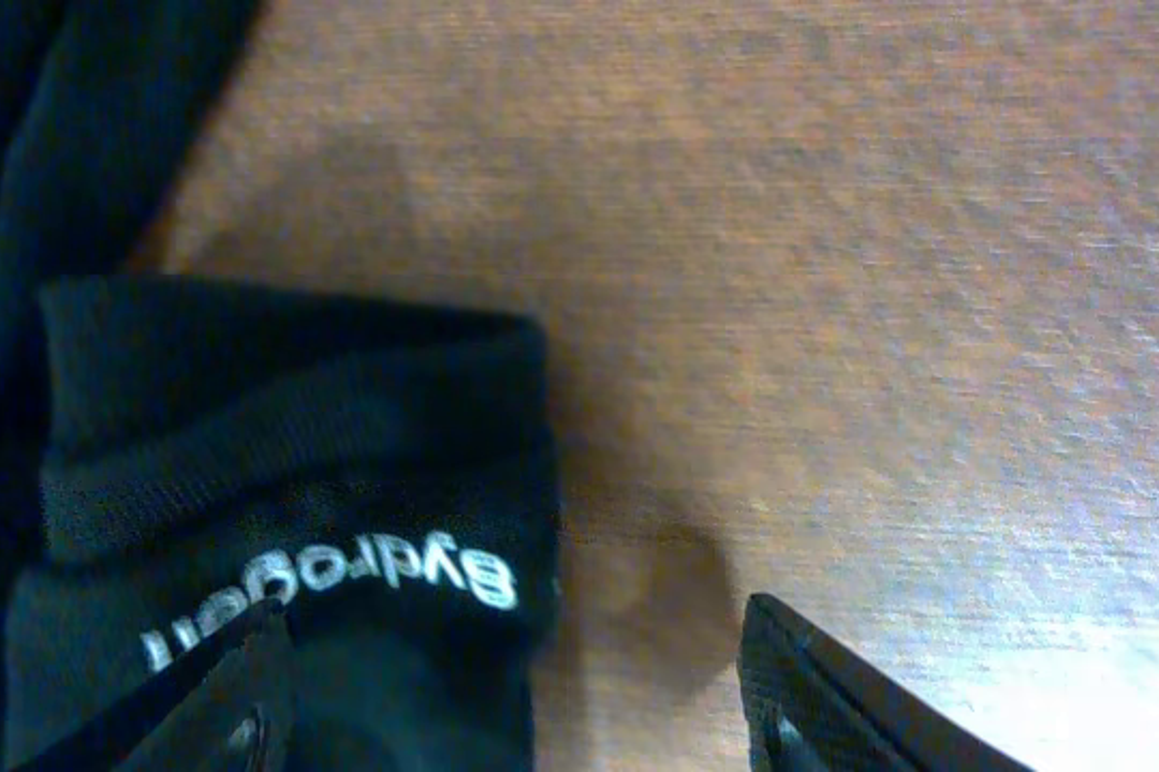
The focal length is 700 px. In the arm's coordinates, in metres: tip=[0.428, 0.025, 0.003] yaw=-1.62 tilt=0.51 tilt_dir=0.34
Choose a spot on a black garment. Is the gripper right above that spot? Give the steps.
Black garment: pixel (179, 432)
Going straight down, the gripper lands at: (521, 621)
Gap right in the picture ≈ -0.041 m
Gap up in the picture ≈ 0.027 m
Picture right, in the arm's axes = (cos(yaw), sin(yaw)) = (cos(-1.62), sin(-1.62)) = (-0.049, -0.999)
Picture up, in the arm's axes = (-sin(yaw), cos(yaw)) = (0.999, -0.049)
Move = gap right × picture right + gap up × picture up = -0.041 × (-0.049, -0.999) + 0.027 × (0.999, -0.049) = (0.029, 0.040) m
Goal = tip + move = (0.428, 0.025) + (0.029, 0.040) = (0.457, 0.065) m
Distance to move = √(0.029² + 0.040²) = 0.049 m
Lined up (within 0.02 m)? 0.049 ≥ 0.02, so no
